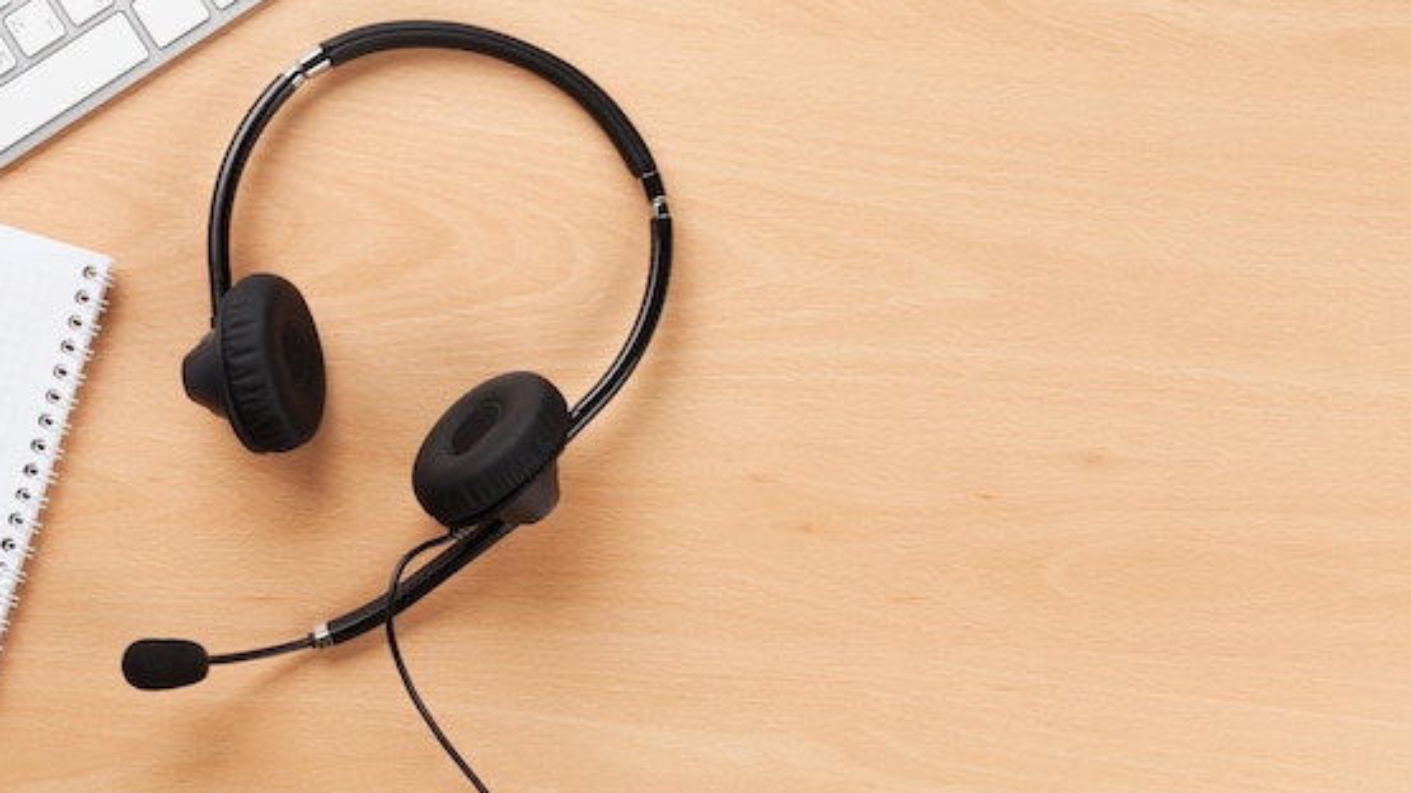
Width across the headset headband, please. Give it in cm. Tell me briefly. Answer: About 14.3 cm, judging by the image.
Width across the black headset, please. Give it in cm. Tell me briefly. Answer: About 12.4 cm, judging by the image.
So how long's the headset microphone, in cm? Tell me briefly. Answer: Around 13.3 cm long.
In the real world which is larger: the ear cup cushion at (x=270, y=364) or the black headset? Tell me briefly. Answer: The black headset, I'd say.
